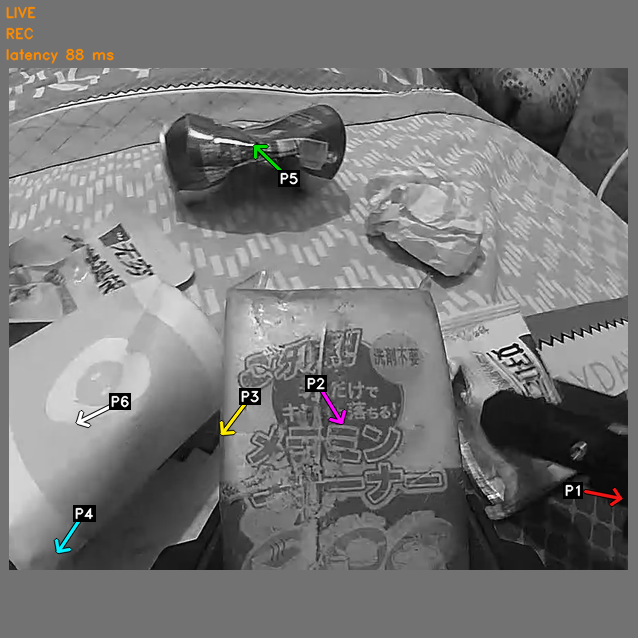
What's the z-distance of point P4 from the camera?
From the viewpoint of this photo, point P4 is 3.4 inches away.
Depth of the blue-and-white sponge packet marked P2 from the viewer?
Along the camera's viewing axis, the blue-and-white sponge packet marked P2 is 4.0 inches out.
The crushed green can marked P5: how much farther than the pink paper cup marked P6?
The crushed green can marked P5 is farther from the camera than the pink paper cup marked P6 by 4.5 inches.
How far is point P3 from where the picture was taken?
The camera is separated from point P3 by 3.9 inches.
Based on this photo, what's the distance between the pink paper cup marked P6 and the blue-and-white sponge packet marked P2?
The segment joining the pink paper cup marked P6 and the blue-and-white sponge packet marked P2 has a length of 2.7 inches.
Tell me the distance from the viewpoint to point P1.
From the lens, point P1 is about 3.3 inches away.
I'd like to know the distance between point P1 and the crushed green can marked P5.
A straight line from point P1 to the crushed green can marked P5 would be 8.5 inches long.
